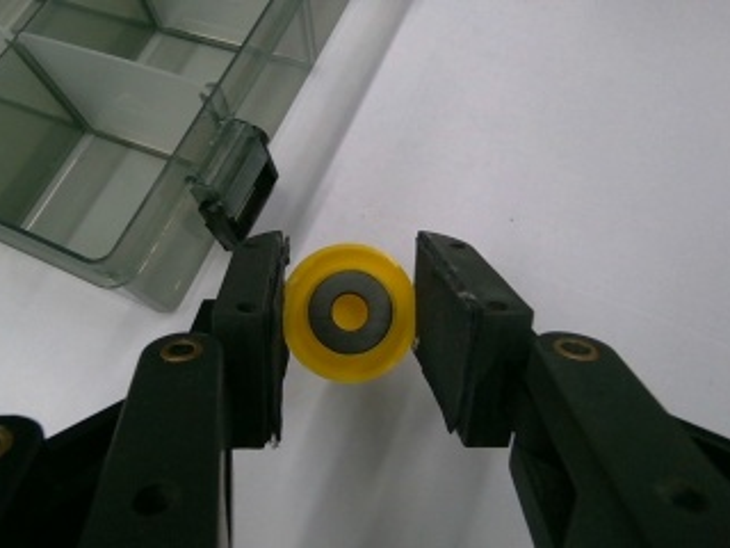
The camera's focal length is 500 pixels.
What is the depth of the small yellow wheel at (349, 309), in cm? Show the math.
Real size ≈ 2.6 cm
Edge pixels: (349, 245), (349, 382)
Apparent size = 382 − 245 = 137 px
Distance = focal length × real size ÷ apparent size = 500 × 2.6 ÷ 137 = 9.5 cm
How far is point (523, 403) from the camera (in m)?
0.076
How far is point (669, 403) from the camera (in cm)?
12.1
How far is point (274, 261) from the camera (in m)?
0.094
